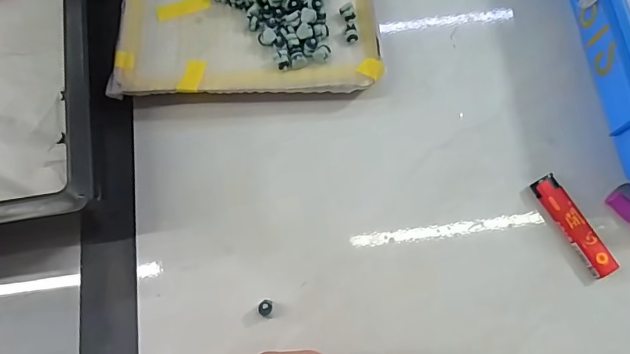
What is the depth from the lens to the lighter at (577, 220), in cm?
32.4
